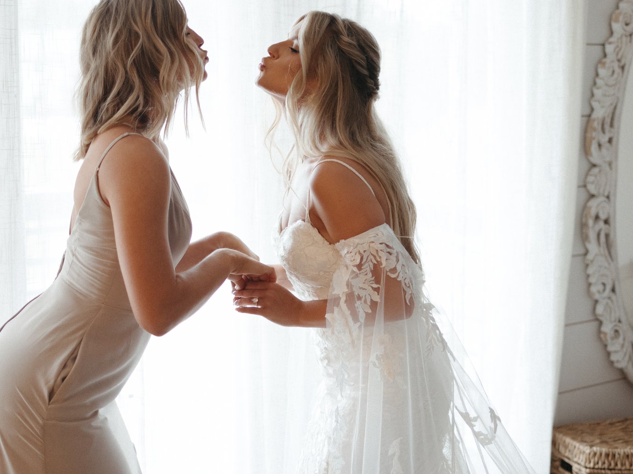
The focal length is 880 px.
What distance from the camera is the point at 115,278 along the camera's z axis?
1681 mm

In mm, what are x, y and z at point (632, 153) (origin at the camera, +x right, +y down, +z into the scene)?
(1223, -326, 3442)

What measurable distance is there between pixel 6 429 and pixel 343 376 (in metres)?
0.69

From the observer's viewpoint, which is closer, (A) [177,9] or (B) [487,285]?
(A) [177,9]

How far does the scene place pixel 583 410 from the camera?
11.3 feet

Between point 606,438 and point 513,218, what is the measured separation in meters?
0.85

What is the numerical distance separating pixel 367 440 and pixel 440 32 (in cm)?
149

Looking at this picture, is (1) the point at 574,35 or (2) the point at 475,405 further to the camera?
(1) the point at 574,35

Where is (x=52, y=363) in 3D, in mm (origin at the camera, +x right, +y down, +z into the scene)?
(-497, 238, 1660)

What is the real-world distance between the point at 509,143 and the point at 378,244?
4.27 ft

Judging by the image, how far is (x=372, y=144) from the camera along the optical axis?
6.66 ft

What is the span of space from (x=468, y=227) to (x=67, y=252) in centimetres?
159

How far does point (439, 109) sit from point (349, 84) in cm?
86

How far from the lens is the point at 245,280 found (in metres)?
1.90

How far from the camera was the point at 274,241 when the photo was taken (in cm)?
213

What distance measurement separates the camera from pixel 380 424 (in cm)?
183

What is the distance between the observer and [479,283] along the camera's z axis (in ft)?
9.91

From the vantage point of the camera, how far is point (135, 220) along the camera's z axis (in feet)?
5.15

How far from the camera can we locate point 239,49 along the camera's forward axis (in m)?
2.43

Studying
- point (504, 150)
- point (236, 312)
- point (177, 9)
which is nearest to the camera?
point (177, 9)

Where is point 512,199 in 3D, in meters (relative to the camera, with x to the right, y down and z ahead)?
(0.67, -0.13, 3.04)

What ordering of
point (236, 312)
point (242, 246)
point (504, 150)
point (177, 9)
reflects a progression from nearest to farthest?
point (177, 9), point (242, 246), point (236, 312), point (504, 150)

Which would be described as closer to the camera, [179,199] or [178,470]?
[179,199]
